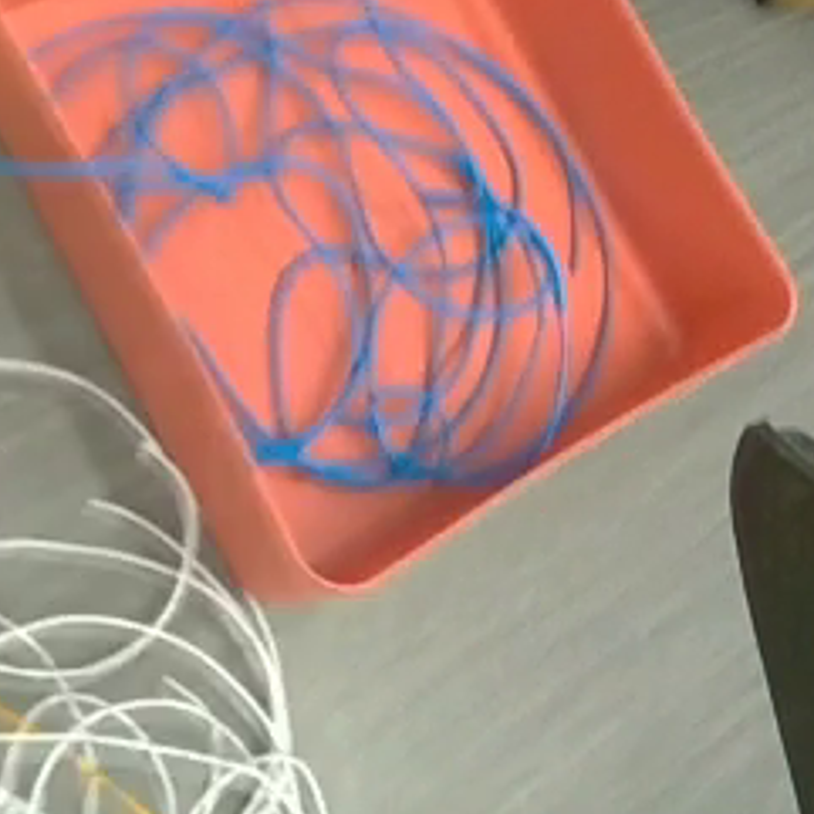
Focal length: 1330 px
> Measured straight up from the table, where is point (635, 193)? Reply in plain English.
It's 1.9 cm up.
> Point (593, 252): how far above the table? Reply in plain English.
It's 0.0 cm up.
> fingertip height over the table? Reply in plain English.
The drop is 22.7 cm.
